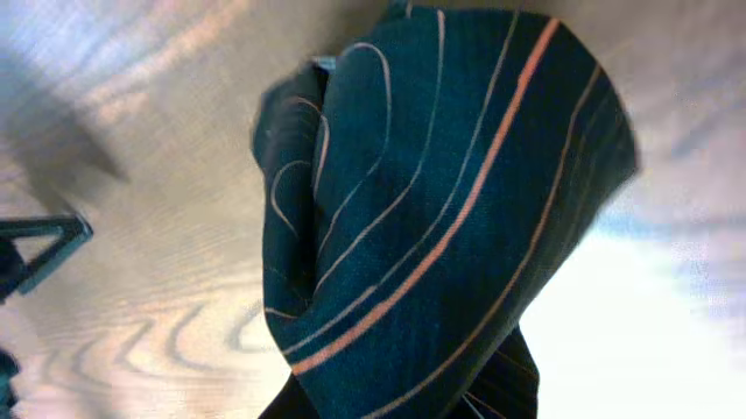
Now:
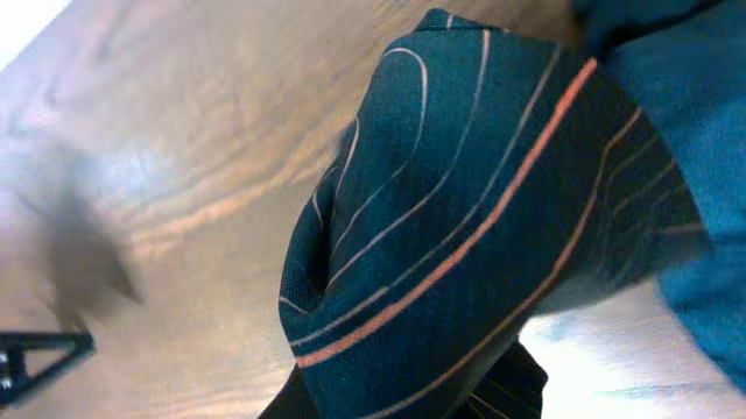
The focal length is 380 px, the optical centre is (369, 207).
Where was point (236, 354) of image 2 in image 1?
[252, 217]
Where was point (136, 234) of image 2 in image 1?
[98, 90]
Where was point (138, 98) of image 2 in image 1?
out of view
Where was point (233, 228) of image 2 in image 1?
[219, 60]
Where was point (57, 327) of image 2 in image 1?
[45, 212]
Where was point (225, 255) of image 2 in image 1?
[215, 99]
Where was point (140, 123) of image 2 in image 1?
out of view
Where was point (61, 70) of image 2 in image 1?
out of view
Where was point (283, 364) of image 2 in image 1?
hidden
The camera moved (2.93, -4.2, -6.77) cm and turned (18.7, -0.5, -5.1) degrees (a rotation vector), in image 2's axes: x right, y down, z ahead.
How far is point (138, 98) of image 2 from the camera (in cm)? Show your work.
Same point in image 1: out of view, so can't triangulate
Depth by eye ≈ 41.1 cm
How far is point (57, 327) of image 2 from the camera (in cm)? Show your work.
Same point in image 1: (45, 212)
Lens distortion: small
With the camera's turn undone = (45, 212) rotated by (-18.7, 0.5, 5.1) degrees = (31, 310)
Disparity in x = 31 - 57 = -26 px
Pixels from centre = 31 - 369 = -338 px
Depth = (focal length × move right - pixels from centre × move ahead) / disparity = (380 × 2.93 - (-338) × (-6.77)) / (-26) = (1113.4 - 2288.26) / (-26) = -1174.86 / (-26) = 45.2 cm
